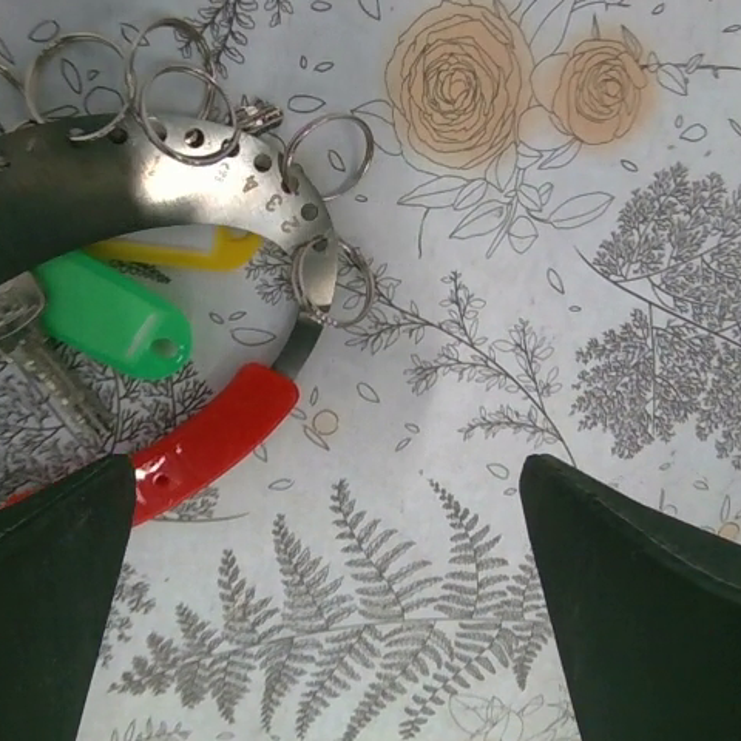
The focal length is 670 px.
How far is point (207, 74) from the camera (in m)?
0.148
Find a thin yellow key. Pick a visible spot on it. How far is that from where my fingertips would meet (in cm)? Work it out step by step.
Where the fingertips would meet: pixel (331, 461), depth ≈ 14.9 cm
Thin yellow key: pixel (204, 247), depth ≈ 15.9 cm
Forward = object depth − fingertip depth = 15.9 − 14.9 = 1.0 cm
Right of the fingertips ≈ -3.1 cm
Down from the fingertips ≈ -5.0 cm
Distance = √(forward² + right² + down²) = √(1.0² + (-3.1)² + (-5.0)²) = 6.0 cm
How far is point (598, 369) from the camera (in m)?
0.202
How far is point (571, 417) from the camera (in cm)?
20.5
